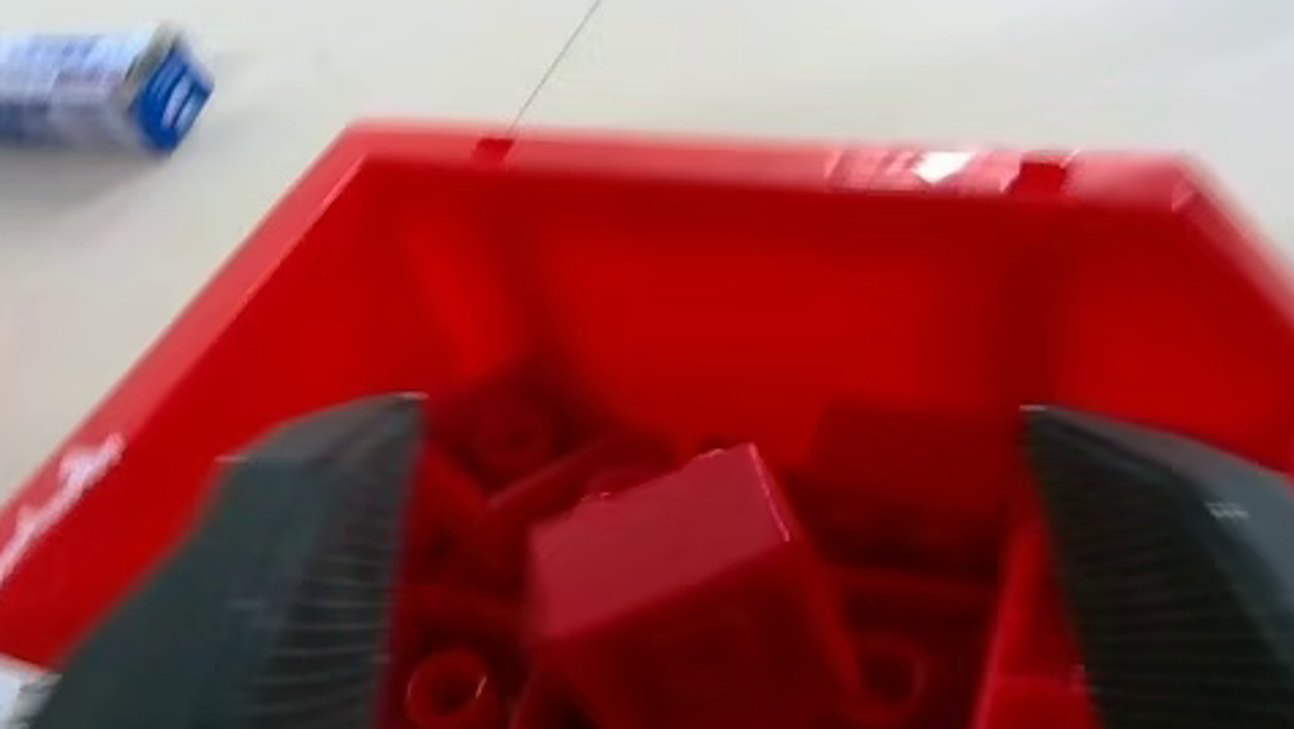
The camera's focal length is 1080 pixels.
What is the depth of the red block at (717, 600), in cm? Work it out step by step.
Actual size ≈ 4.3 cm
Edges: (536, 669), (818, 563)
Apparent size = √((818 − 536)² + (669 − 563)²) = 301 px
Depth = focal length × actual size / apparent size = 1080 × 4.3 / 301 = 15.4 cm
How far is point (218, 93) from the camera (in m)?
0.420
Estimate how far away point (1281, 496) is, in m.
0.075
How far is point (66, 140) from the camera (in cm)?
41.3
